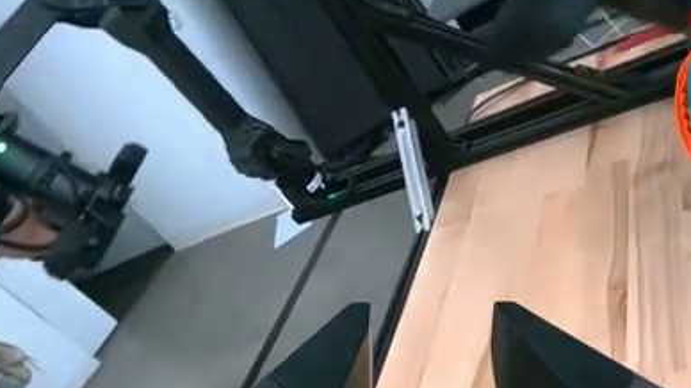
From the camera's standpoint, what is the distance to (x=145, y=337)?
3.387m

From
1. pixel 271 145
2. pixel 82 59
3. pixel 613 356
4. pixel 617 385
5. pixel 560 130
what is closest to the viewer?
pixel 617 385

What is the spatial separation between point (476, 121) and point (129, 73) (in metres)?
2.806

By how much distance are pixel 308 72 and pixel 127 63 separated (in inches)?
37.41

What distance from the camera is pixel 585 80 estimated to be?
621mm

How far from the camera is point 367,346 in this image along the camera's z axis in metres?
0.088

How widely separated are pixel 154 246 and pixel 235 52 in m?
1.692

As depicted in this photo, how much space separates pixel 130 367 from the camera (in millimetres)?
3178

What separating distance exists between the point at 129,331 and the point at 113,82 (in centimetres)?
150.4

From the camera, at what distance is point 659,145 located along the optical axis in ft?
1.776

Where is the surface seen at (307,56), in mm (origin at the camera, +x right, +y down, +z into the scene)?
(-201, -745, 3207)

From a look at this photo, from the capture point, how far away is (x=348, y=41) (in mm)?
676

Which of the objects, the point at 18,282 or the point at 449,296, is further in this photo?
the point at 18,282

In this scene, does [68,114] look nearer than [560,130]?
No

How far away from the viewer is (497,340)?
100mm

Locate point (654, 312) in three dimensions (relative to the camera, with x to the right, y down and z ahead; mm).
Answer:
(226, 86, 403)

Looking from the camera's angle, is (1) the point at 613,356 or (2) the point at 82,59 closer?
(1) the point at 613,356

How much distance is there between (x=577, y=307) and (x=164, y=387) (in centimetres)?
268.3

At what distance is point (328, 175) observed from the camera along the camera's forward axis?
0.908 meters

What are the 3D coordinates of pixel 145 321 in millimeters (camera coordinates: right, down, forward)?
(-1221, 783, 3587)

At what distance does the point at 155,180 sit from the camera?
11.965ft

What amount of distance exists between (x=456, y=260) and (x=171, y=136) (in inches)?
118.33

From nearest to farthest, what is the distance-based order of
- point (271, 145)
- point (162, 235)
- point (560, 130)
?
1. point (560, 130)
2. point (271, 145)
3. point (162, 235)
